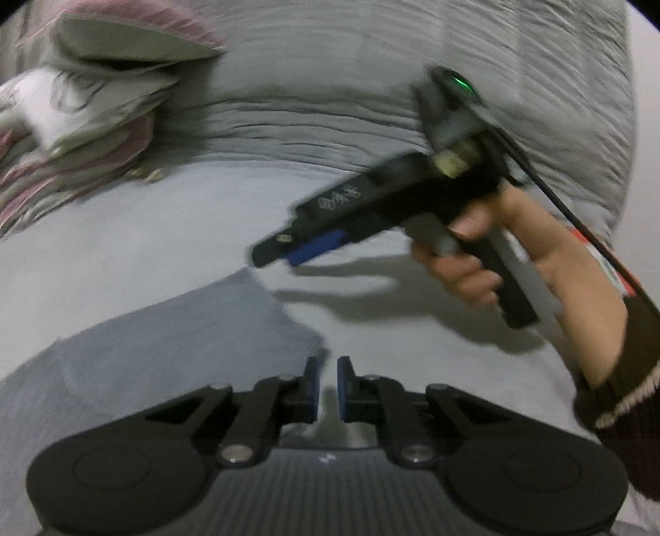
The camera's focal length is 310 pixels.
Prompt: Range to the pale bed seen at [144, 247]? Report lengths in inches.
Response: Approx. 12.5 inches

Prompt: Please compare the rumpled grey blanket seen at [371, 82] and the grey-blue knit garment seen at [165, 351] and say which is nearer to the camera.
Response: The grey-blue knit garment

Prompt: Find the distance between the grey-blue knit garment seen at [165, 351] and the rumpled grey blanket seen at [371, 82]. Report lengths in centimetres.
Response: Approx. 49.7 centimetres

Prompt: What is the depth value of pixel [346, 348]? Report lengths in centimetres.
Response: Approx. 21.7 centimetres

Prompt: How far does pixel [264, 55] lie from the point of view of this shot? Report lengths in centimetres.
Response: Approx. 47.7 centimetres

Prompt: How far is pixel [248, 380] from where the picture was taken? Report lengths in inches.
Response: Approx. 7.4 inches

